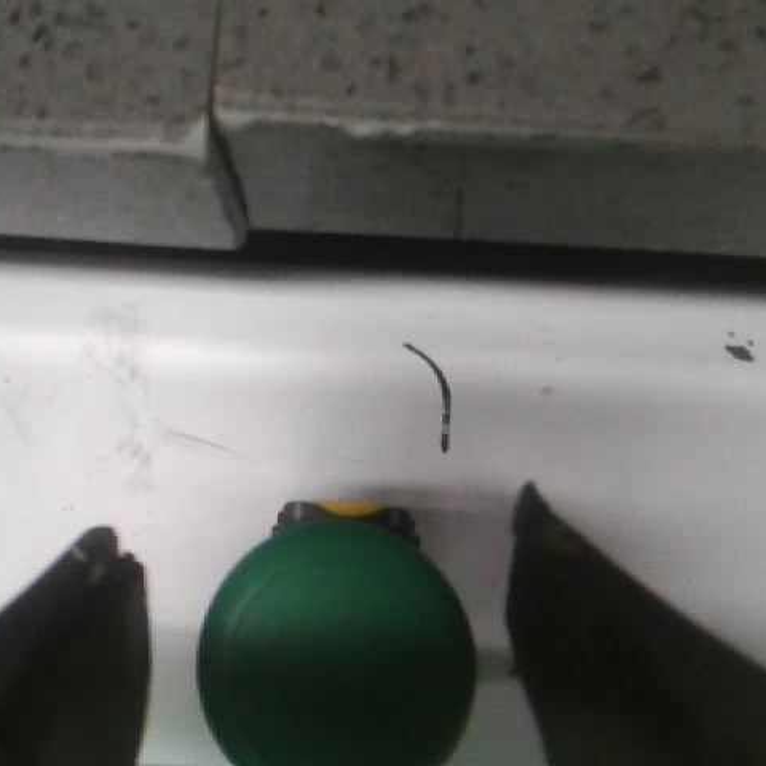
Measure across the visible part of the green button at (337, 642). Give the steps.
True size ~ 3.8 cm
Edges: (200, 642), (471, 642)
Size in pixels = 471 - 200 = 271 px
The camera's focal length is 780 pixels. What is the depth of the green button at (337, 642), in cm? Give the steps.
Depth = focal length * true size / size in pixels = 780 * 3.8 / 271 = 10.9 cm
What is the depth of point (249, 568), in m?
0.112
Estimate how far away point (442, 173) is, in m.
0.112
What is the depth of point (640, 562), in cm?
18.1
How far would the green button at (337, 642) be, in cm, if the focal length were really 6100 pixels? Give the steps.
Depth = focal length * true size / size in pixels = 6100 * 3.8 / 271 = 85.5 cm
